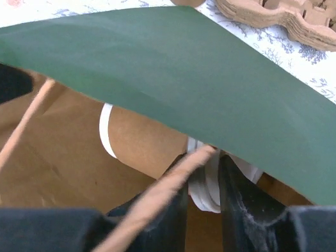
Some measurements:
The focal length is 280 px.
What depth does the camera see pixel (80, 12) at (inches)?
17.1 inches
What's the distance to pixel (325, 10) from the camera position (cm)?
39.9 centimetres
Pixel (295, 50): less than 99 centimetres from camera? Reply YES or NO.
YES
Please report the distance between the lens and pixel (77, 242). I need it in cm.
3.3 centimetres
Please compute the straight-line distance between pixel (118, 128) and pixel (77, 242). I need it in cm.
14.7 centimetres
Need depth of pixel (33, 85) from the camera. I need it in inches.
8.2 inches
